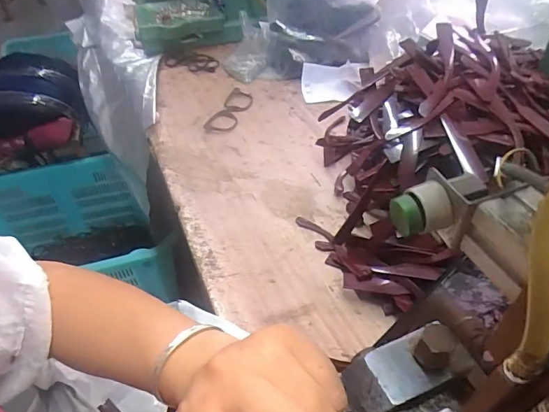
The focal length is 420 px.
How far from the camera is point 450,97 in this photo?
1.514ft

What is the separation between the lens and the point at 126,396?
48.6 centimetres

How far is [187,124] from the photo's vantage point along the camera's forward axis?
0.742 metres

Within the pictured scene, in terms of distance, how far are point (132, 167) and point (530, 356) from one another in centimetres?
123.8

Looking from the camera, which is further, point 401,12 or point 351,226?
point 401,12

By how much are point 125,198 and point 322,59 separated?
88.8cm

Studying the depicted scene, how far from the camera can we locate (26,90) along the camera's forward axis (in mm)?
1276

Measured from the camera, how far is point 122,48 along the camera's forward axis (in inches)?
39.41

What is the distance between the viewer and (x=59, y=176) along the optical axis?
1.359 meters

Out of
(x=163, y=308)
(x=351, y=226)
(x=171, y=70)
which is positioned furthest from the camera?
(x=171, y=70)

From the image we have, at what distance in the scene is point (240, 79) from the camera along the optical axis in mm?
856

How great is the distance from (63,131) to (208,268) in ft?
3.017

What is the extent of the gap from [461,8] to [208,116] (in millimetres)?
490

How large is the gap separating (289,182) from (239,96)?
10.35 inches

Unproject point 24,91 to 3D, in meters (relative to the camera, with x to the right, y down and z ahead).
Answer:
(-0.756, -0.345, 1.265)

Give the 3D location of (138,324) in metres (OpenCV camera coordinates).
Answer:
(-0.096, 0.084, 0.289)

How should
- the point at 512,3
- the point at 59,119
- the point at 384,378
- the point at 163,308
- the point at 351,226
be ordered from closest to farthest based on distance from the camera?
the point at 384,378 → the point at 163,308 → the point at 351,226 → the point at 512,3 → the point at 59,119

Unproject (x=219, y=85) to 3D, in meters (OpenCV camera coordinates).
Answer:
(-0.111, -0.239, 0.849)

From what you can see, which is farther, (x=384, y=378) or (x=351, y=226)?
(x=351, y=226)

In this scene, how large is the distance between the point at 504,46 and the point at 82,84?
1.162 metres

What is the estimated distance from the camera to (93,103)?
122.3 cm

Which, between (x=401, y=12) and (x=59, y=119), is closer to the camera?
(x=401, y=12)

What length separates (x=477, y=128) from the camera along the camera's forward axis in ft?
1.494
